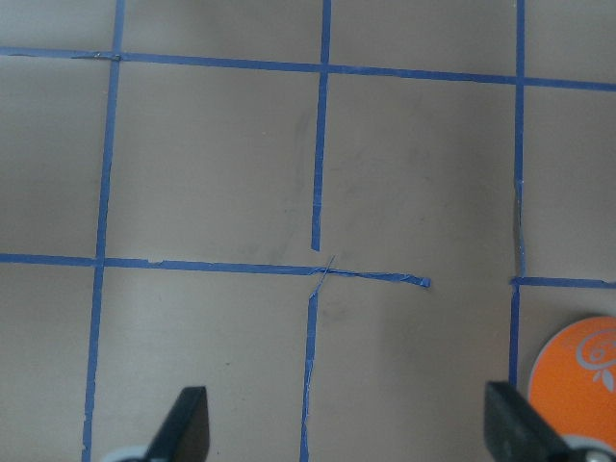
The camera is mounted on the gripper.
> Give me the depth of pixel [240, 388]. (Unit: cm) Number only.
50.6
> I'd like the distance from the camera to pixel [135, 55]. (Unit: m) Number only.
0.518
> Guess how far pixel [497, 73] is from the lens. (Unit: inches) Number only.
21.0
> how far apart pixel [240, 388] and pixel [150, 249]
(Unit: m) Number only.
0.187
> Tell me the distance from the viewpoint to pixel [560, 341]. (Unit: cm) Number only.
49.5
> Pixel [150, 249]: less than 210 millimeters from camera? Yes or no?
No
